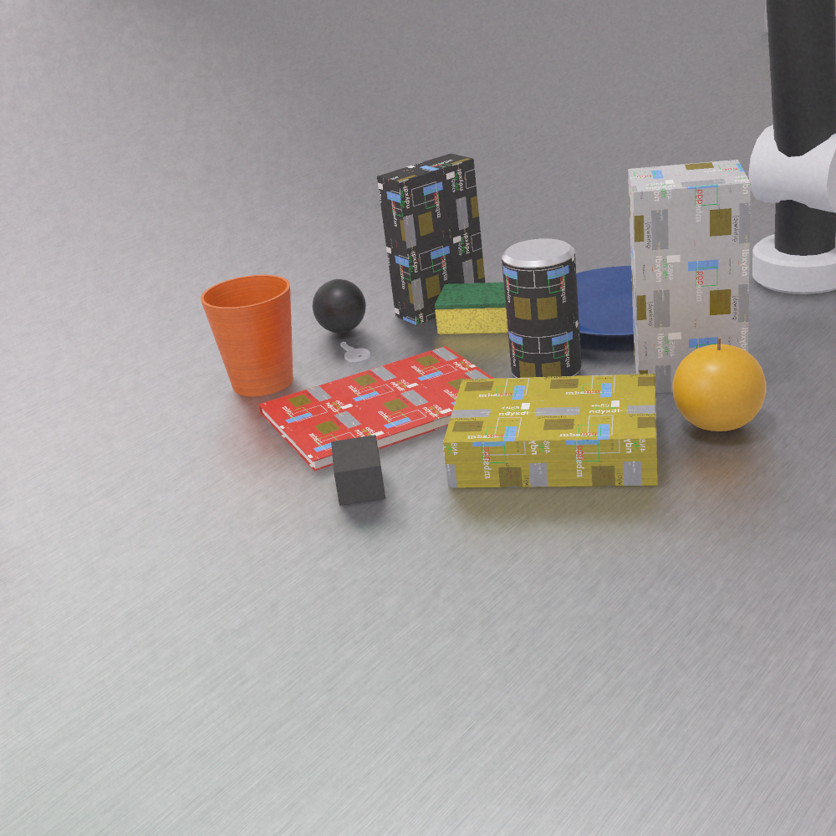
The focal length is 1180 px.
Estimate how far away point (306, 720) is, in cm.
72.0
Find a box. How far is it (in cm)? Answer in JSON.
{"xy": [688, 262], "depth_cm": 99.2}
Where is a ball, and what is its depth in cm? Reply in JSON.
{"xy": [338, 306], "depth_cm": 122.4}
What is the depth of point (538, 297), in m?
1.048
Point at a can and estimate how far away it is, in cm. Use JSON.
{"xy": [542, 308], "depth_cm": 105.3}
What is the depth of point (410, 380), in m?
1.110
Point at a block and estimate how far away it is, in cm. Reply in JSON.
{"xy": [358, 470], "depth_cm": 92.8}
